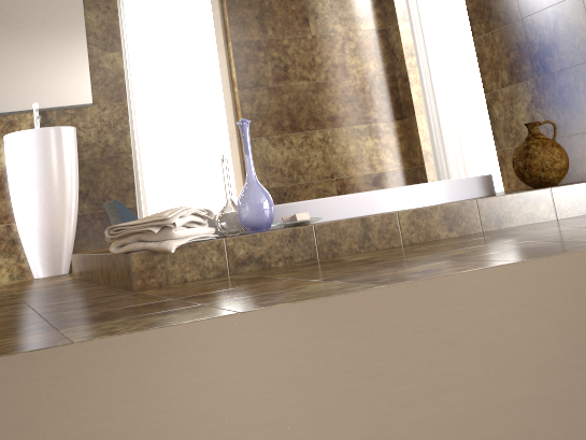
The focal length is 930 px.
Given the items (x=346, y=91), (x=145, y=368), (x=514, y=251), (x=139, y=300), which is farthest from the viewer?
(x=346, y=91)

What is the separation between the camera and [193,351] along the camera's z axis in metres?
1.53

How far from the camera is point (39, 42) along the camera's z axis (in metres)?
6.29

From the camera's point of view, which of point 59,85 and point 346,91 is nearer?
point 59,85

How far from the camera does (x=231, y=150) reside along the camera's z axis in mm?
6823

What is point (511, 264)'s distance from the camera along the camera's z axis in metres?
2.20

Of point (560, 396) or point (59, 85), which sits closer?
point (560, 396)

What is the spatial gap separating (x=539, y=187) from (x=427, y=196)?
54 centimetres

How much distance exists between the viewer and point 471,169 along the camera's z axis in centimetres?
628

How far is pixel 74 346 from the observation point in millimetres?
1838

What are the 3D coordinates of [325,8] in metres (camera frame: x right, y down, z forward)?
(0.25, -1.58, 6.99)

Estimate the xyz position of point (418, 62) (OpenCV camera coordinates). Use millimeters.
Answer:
(907, -1098, 6659)

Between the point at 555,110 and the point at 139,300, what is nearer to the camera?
the point at 139,300

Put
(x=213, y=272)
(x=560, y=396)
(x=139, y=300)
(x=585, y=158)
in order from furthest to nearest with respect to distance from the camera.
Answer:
(x=585, y=158), (x=213, y=272), (x=139, y=300), (x=560, y=396)

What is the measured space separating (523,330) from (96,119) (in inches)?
215

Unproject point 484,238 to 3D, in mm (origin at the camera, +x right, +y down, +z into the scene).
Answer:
(643, 52, 3294)

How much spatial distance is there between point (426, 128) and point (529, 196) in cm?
326

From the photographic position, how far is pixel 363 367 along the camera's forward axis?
116 cm

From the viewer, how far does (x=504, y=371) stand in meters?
1.02

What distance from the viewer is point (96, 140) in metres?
6.41

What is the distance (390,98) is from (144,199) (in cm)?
203

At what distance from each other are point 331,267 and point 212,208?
252 inches

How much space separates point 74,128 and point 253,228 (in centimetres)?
297
